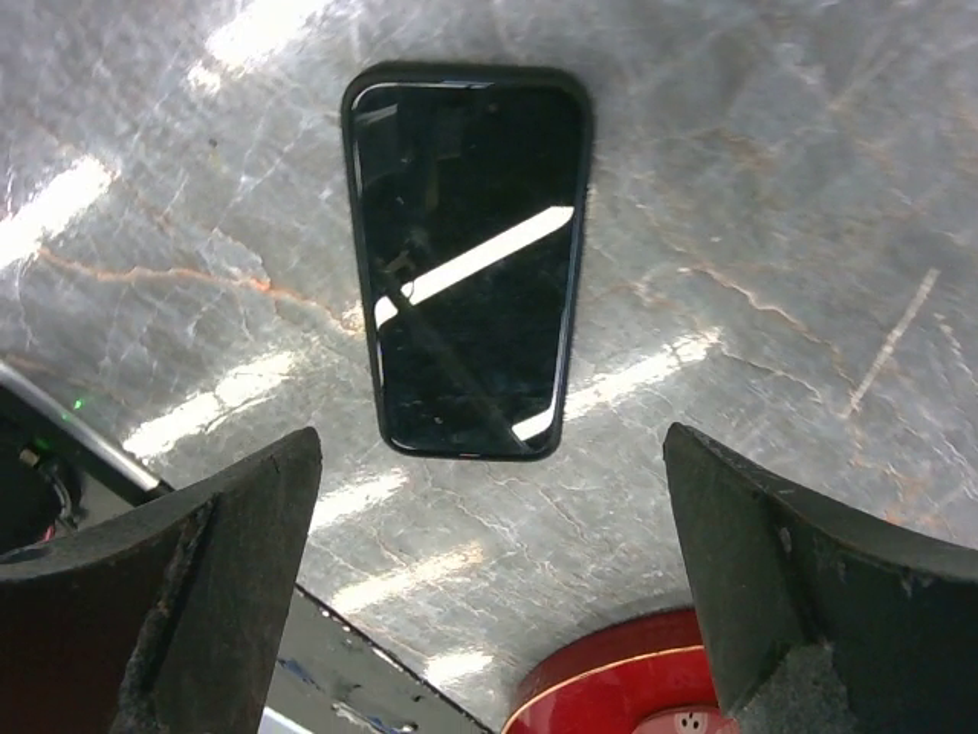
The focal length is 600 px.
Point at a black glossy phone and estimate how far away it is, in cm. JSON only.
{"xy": [469, 156], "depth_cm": 18.6}
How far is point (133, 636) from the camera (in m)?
0.07
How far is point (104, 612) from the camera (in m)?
0.07
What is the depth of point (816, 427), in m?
0.25
